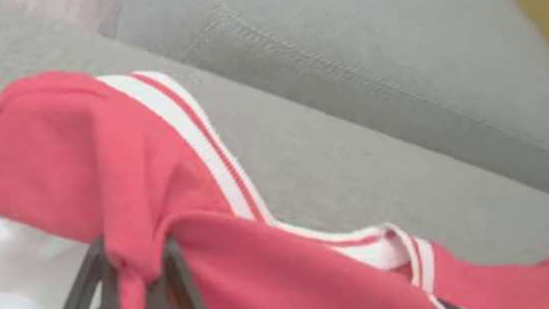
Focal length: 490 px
Can you tell me whether the point at (156, 182) or the point at (461, 294) is closer to the camera? Answer in JSON.
Answer: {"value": "point at (156, 182)"}
In terms of depth, which comes first from the camera: the point at (135, 197) or the point at (351, 290)? Answer in JSON.
Answer: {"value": "point at (135, 197)"}
How far is the point at (35, 37) from me, looking through this camera, in cm? Answer in JSON.
Answer: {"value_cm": 23.7}
the depth at the point at (374, 74), in cm? Answer in JSON.
Answer: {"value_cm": 49.9}
Is the point at (473, 181) less than 47 cm out from the lens? Answer in JSON.
Answer: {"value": true}
how far is the point at (35, 37) from the point at (156, 182) in real life
(in cm) Answer in JSON.
Answer: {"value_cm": 18.0}
Find the distance between the point at (461, 294) and the point at (351, 290). (in cm) Answer in JSON.
Answer: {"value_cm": 10.1}
